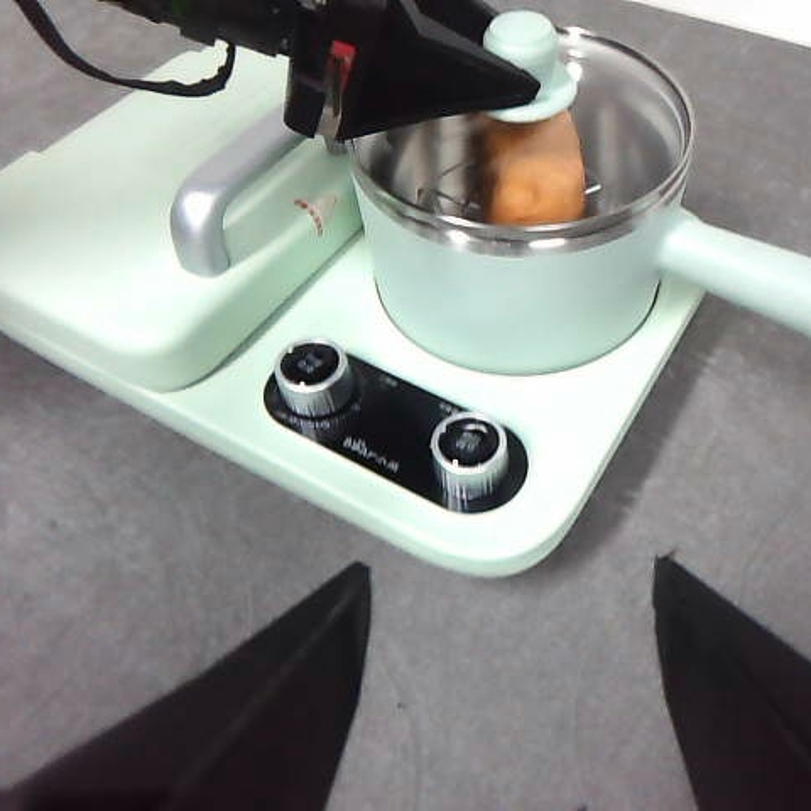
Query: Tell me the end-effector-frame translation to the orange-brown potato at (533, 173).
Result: 1.0 cm to the right, 4.5 cm up and 25.2 cm forward
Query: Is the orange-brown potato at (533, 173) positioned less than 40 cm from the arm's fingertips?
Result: Yep
